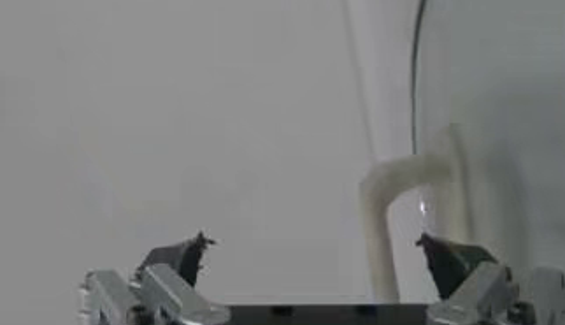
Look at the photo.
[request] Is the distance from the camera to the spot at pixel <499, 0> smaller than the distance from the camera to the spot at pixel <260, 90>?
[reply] Yes.
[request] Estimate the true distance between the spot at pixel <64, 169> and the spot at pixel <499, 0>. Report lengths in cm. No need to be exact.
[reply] Approximately 43 cm.
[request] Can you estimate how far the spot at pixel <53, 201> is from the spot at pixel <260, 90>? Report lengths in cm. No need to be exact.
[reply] Approximately 22 cm.
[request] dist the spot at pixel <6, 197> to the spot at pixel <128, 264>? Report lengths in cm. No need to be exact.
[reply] Approximately 13 cm.
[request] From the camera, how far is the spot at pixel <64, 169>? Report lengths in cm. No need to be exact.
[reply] Approximately 54 cm.
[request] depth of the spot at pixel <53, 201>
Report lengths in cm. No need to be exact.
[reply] Approximately 54 cm.
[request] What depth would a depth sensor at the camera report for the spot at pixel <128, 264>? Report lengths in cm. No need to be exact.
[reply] Approximately 56 cm.
